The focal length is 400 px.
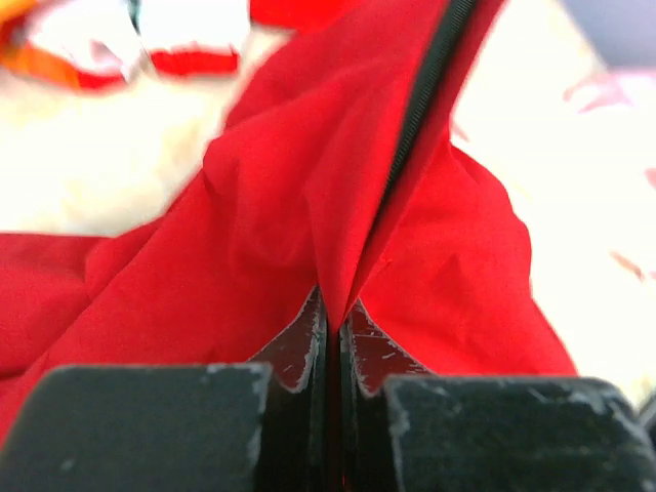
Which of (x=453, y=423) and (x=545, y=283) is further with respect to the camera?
(x=545, y=283)

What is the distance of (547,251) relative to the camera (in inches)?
16.47

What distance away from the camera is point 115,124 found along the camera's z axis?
33.8 cm

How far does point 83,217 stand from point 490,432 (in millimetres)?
354

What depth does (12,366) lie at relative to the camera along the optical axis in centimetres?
24.2

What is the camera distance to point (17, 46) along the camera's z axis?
0.311 metres

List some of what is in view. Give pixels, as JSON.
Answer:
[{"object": "dark zipper", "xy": [420, 92]}]

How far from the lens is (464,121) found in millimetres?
427

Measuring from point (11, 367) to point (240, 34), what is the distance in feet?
1.031

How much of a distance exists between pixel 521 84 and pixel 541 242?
196 mm

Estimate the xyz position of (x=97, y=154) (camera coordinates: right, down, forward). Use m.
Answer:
(-0.195, -0.077, 0.329)

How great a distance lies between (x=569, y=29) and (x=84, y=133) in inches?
23.08

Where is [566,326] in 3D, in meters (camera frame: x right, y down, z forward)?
(0.236, 0.081, 0.403)

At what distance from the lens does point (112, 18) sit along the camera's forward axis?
328 mm

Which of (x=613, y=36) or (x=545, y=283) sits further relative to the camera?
(x=613, y=36)

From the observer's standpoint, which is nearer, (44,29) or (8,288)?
(8,288)

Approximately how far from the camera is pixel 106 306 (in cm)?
23.3

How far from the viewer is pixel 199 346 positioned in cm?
23.5
